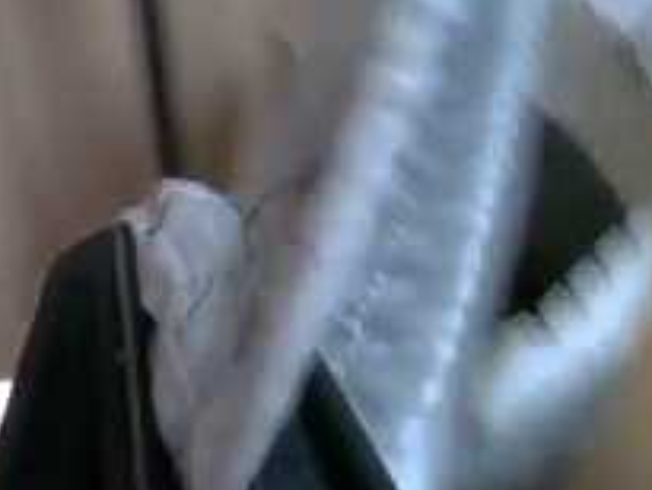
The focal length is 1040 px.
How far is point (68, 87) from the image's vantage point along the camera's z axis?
1.054 meters

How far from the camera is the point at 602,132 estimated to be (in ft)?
3.519

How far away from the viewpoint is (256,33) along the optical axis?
4.137 ft

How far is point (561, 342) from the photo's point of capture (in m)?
0.820

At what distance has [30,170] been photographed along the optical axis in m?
1.067

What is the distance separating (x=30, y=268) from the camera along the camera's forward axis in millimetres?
1138

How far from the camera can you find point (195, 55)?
3.896ft
